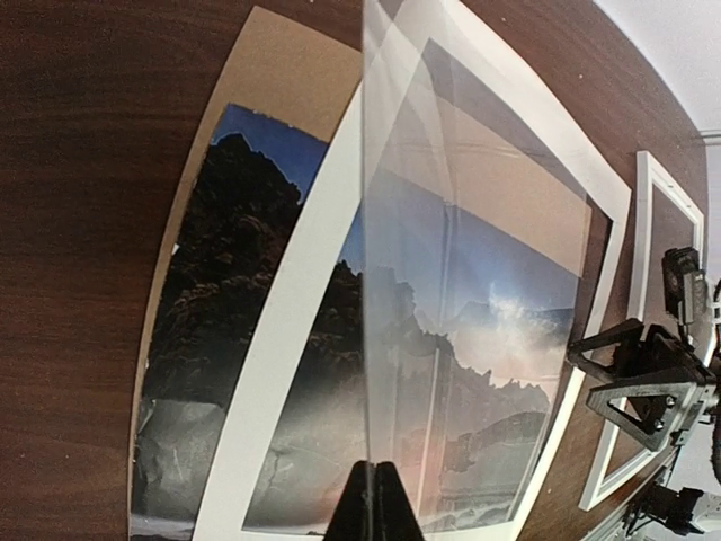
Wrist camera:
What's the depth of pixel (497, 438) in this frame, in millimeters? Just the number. 257
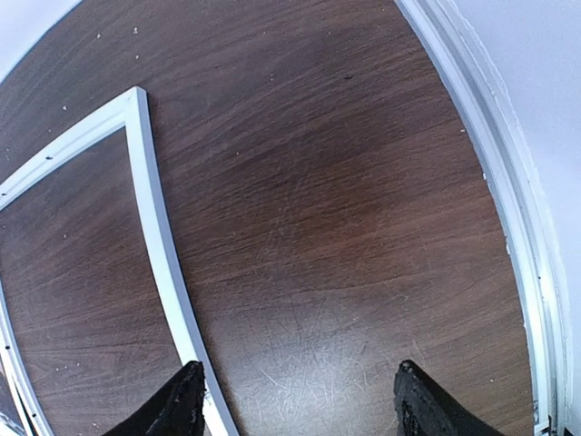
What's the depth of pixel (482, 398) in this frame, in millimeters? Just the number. 172
